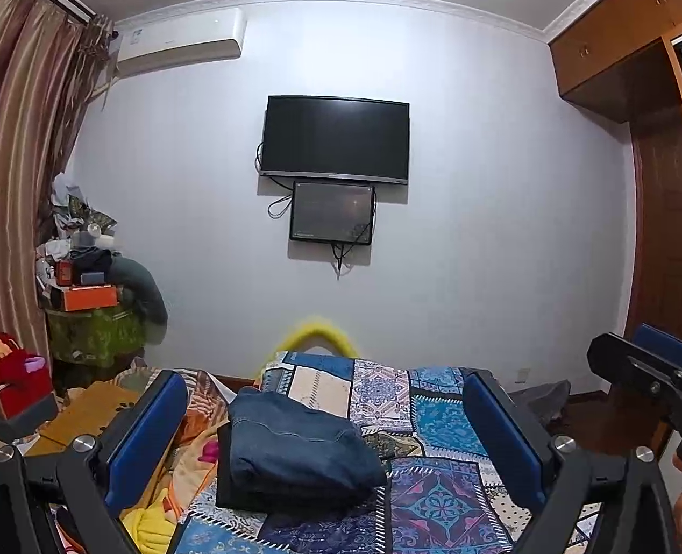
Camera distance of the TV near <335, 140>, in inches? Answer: 59.8
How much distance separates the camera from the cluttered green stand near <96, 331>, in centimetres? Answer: 120.0
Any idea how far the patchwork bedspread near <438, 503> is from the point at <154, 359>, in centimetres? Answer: 177.3
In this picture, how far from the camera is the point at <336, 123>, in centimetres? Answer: 150.9
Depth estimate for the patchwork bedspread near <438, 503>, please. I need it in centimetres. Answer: 45.2
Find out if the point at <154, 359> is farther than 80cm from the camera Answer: Yes
